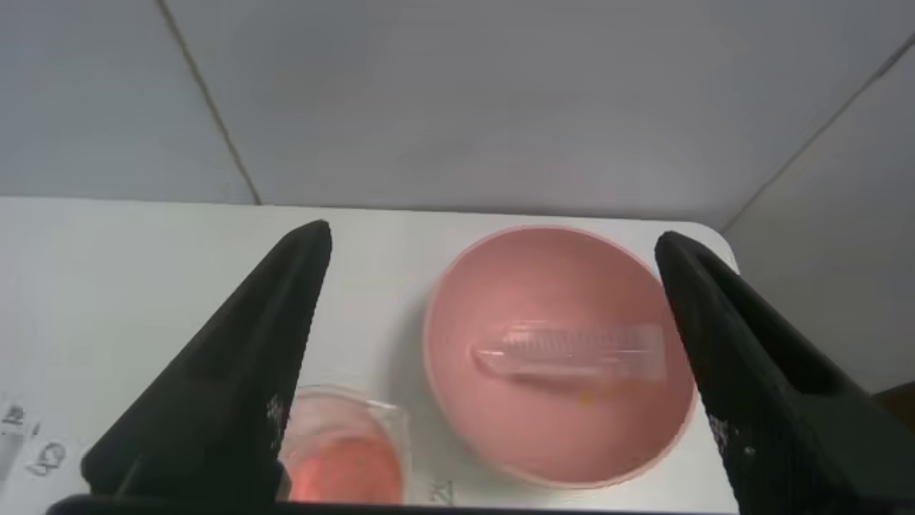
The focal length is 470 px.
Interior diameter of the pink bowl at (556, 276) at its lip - 14 centimetres
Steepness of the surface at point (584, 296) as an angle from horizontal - 55 degrees
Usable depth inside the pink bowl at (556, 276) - 7 centimetres
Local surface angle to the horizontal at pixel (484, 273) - 66 degrees
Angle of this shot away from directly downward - 31 degrees
